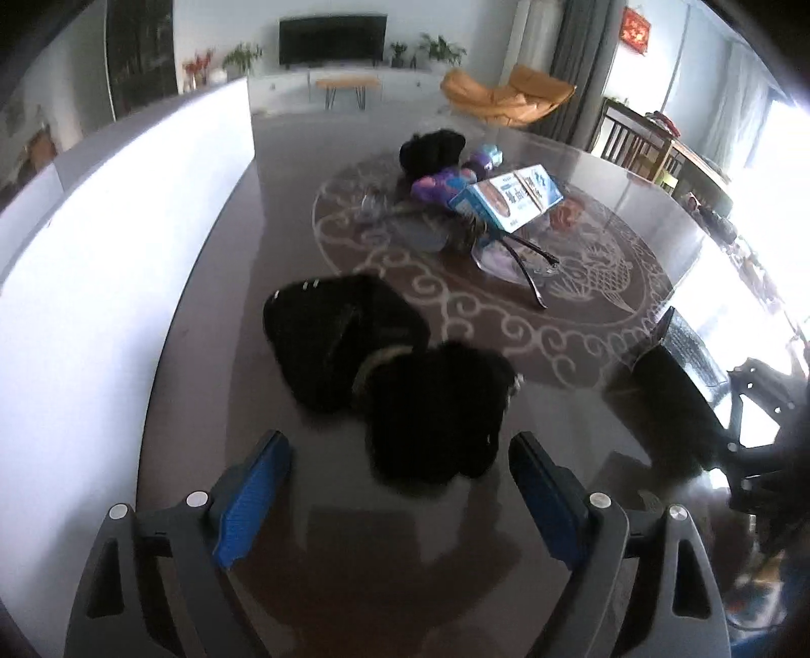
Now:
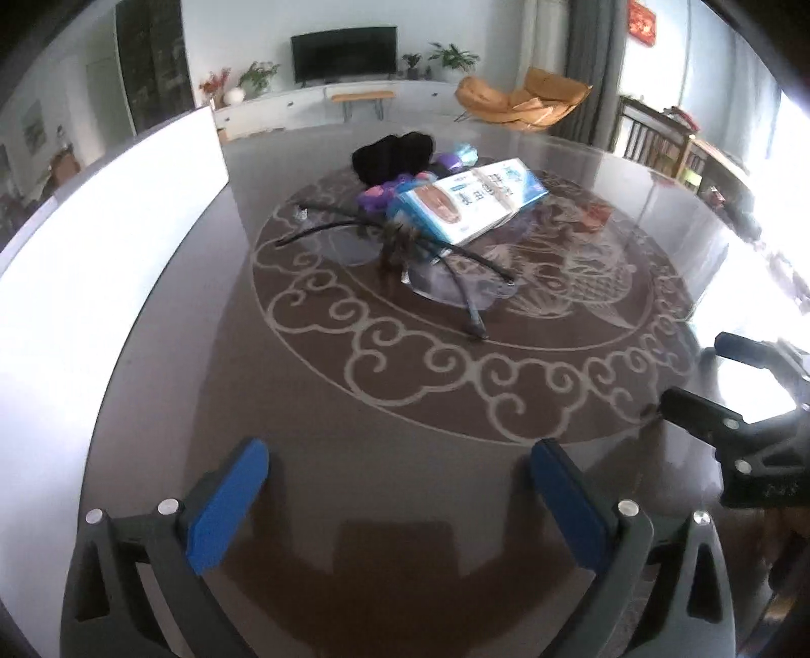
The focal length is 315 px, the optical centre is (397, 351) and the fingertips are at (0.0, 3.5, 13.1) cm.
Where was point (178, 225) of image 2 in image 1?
[215, 197]
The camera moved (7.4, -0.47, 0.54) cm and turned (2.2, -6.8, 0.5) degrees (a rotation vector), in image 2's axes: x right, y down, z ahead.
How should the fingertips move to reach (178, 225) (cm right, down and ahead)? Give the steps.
In image 1: (215, 197)
Lens distortion: too large to triangulate
Estimated depth ≈ 21.3 cm
Right of the camera ≈ -19.4 cm
Down from the camera ≈ -11.1 cm
Offset = (right, down, depth) - fingertips = (-19.4, -11.1, 21.3) - (0.0, 3.5, 13.1) = (-19.4, -14.6, 8.2) cm
If I closed now, would that point be between the fingertips? no
